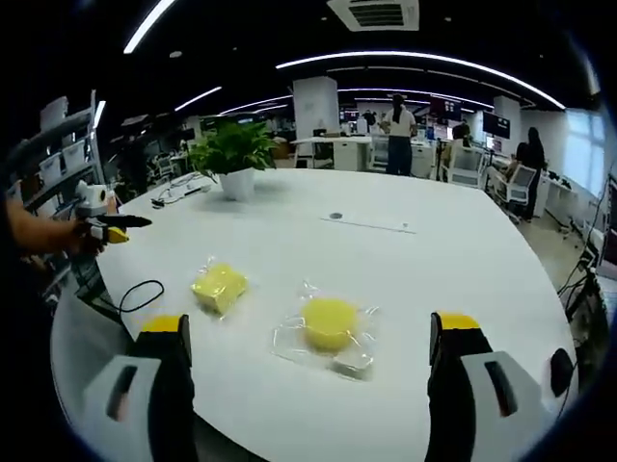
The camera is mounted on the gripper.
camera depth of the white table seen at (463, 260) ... 1.3 ft
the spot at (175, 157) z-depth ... 14.5 ft
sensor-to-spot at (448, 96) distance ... 11.9 ft
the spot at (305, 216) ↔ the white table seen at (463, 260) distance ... 1.6 ft
